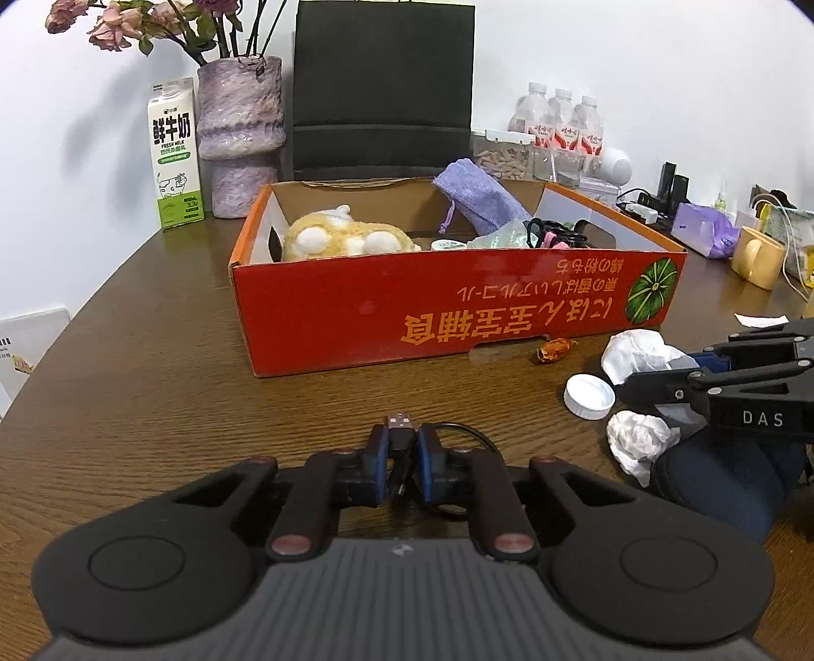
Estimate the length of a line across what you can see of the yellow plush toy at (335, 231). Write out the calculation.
True span ≈ 8.4 cm
Endpoints: (285, 235), (394, 227)
Span in the image = sqrt((394 - 285)^2 + (235 - 227)^2) = 109 px
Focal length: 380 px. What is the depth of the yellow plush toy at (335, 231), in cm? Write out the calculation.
Depth = focal length * true span / span in the image = 380 * 8.4 / 109 = 29.3 cm
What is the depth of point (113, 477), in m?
0.142
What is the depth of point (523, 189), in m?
0.420
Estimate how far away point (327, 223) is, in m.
0.271
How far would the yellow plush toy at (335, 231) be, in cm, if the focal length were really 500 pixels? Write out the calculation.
Depth = focal length * true span / span in the image = 500 * 8.4 / 109 = 38.5 cm
